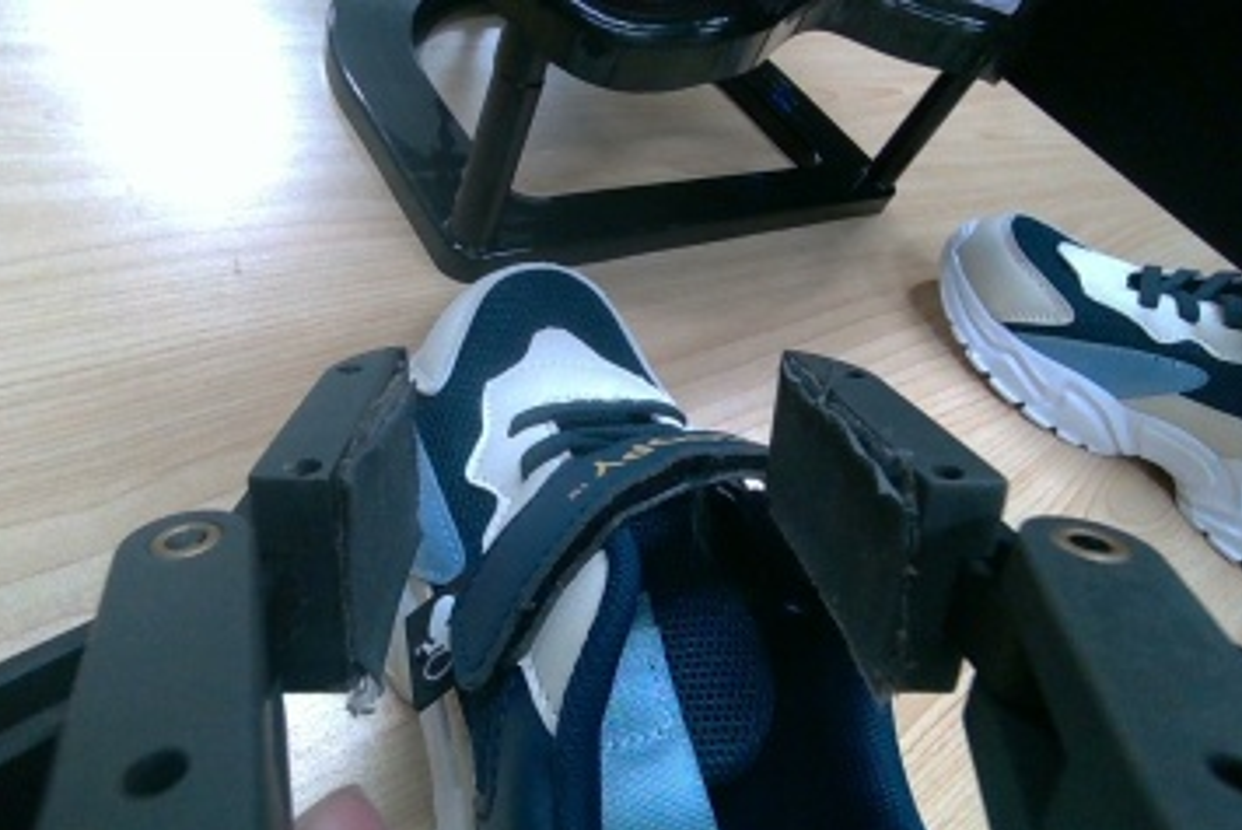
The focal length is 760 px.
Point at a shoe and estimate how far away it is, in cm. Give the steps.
Pixel: (1131, 355)
Endpoints: (1091, 449), (1215, 275)
Span in the image = √((1215 - 1091)² + (449 - 275)²) = 214 px
True span ≈ 8.5 cm
Distance = focal length × true span / span in the image = 760 × 8.5 / 214 = 30.2 cm
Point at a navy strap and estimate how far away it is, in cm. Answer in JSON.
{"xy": [652, 467], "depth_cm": 13.2}
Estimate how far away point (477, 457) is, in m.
0.175
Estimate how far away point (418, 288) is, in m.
0.270
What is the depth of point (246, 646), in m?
0.060
